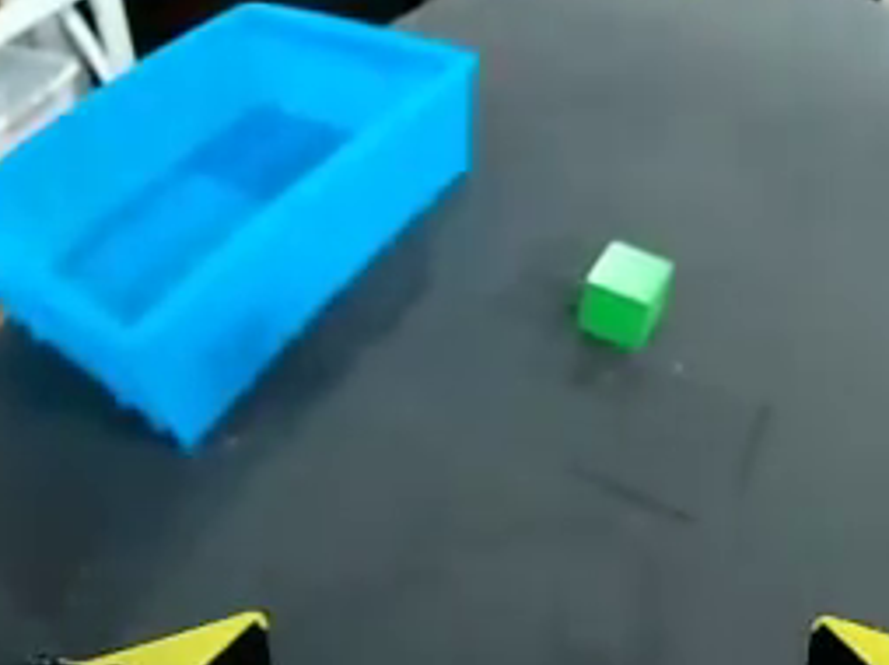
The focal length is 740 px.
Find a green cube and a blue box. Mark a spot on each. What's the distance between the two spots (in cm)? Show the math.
Green cube: at (628, 285), depth ~ 30.6 cm
Blue box: at (183, 218), depth ~ 35.6 cm
Gap across the image ~ 23.0 cm
Depth gap = 35.6 - 30.6 = 5.0 cm
Total distance = sqrt(gap across the image**2 + depth gap**2) = sqrt(23.0**2 + 5.0**2) = 23.5 cm
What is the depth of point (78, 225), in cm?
33.3
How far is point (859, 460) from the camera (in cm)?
29.1
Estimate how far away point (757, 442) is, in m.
0.29
